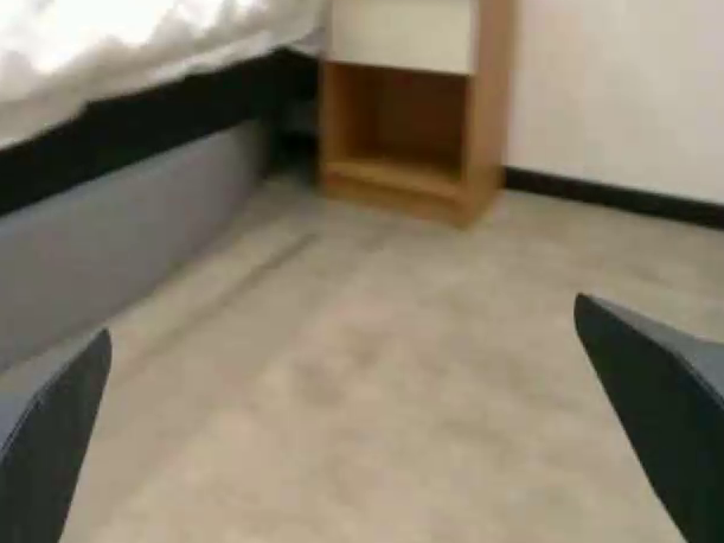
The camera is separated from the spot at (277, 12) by 1.26 meters.
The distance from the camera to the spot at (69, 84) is 0.84 meters.
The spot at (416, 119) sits 1.70 meters from the camera.
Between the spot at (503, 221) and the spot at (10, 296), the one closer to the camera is the spot at (10, 296).
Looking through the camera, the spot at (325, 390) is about 0.89 meters away.
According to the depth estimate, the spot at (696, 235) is 1.47 meters from the camera.
